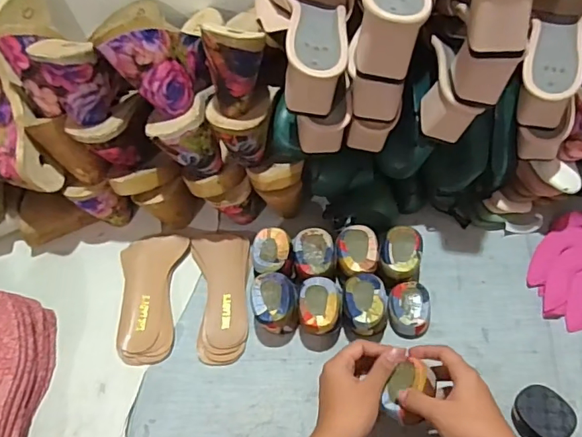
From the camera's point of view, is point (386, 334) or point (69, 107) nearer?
point (69, 107)

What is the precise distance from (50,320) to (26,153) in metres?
0.200

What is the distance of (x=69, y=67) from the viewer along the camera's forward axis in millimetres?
482

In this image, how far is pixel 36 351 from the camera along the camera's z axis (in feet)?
1.895

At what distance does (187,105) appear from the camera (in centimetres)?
53.4

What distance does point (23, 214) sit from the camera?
2.159 ft

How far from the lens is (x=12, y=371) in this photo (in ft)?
1.774

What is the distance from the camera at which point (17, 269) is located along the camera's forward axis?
683 millimetres

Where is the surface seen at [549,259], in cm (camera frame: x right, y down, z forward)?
(33.2, 5.3, 60.4)

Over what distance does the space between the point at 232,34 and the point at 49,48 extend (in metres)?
0.171

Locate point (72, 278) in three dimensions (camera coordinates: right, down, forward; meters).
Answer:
(-0.279, 0.080, 0.665)

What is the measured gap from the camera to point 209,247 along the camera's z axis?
0.658 meters

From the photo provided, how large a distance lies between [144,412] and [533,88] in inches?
21.22

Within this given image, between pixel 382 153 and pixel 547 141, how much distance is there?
18.2 centimetres

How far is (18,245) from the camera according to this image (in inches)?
27.34

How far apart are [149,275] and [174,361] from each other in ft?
0.366

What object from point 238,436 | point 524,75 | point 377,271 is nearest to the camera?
point 524,75

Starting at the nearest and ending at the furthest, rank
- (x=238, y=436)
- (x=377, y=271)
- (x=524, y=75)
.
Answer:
(x=524, y=75), (x=238, y=436), (x=377, y=271)

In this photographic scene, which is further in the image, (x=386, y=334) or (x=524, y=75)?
(x=386, y=334)

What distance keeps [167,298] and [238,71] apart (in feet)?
0.987

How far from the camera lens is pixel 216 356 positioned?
0.585 meters

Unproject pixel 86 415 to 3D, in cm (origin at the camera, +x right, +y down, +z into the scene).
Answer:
(-23.0, 22.5, 56.7)

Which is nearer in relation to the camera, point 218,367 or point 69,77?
point 69,77
